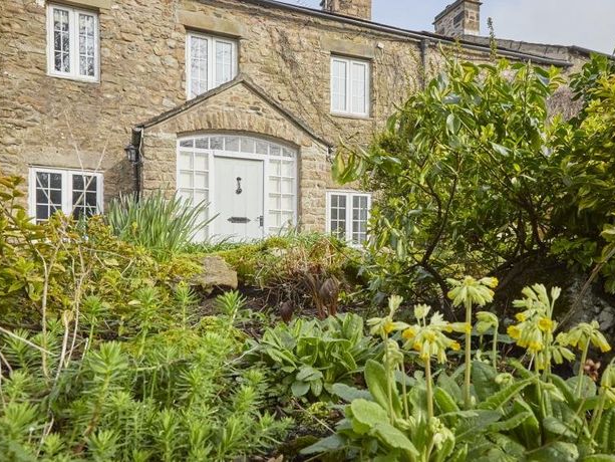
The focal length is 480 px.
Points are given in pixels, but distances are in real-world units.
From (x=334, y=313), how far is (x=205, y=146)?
26.0 feet

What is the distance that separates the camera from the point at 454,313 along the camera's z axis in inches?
111

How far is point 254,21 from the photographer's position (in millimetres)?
11150

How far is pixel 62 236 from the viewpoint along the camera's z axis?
2456mm

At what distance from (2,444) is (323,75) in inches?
463

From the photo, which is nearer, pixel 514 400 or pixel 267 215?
pixel 514 400

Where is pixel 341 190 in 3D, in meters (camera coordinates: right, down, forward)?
(0.82, -0.97, 11.60)

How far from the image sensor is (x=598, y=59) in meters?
3.07

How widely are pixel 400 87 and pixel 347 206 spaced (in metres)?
3.52

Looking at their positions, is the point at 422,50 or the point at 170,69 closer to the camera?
the point at 170,69

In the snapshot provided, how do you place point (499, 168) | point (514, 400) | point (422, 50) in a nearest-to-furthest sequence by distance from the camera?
1. point (514, 400)
2. point (499, 168)
3. point (422, 50)

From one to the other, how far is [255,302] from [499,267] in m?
1.98

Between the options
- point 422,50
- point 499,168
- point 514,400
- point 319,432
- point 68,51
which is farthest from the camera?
point 422,50

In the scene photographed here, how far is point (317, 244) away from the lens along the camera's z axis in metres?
5.16

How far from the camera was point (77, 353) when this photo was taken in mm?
2064

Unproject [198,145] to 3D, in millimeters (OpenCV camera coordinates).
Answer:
(-2268, -1781, 10086)

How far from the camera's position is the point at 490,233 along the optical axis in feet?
10.1

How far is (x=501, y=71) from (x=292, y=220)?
8411mm

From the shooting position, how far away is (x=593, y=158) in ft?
8.02

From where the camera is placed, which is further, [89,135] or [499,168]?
[89,135]

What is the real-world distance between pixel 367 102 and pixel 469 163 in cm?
1023

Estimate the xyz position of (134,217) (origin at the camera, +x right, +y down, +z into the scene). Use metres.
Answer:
(-1.98, -0.16, 5.59)

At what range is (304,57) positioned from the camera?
38.5ft
